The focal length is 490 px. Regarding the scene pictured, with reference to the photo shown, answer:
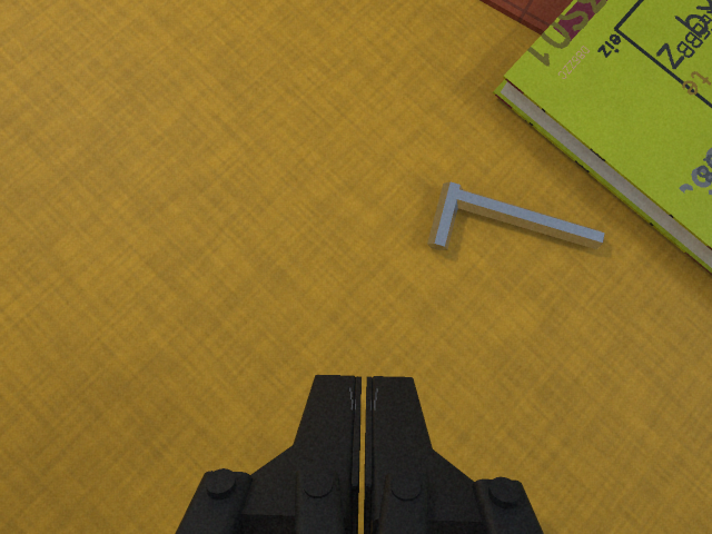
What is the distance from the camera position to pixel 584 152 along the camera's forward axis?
16.6 cm

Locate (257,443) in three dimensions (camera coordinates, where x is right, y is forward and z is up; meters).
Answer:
(-0.030, 0.148, -0.053)

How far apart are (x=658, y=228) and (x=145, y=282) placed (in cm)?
17.1

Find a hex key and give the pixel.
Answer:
(504, 214)

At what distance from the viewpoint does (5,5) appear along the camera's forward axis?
169mm

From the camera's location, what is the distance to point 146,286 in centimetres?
15.4

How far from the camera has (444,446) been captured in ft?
0.498

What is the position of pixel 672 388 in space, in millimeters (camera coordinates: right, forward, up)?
(104, 161, -40)

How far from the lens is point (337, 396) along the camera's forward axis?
0.318 feet

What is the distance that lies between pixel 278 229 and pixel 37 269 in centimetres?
7.6

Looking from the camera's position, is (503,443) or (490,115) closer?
(503,443)

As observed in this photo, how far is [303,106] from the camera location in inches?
6.68

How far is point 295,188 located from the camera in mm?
164

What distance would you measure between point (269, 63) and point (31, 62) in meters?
0.080

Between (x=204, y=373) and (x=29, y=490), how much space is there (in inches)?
2.28

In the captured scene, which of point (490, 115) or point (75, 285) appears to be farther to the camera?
point (490, 115)

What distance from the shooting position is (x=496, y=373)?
157 mm
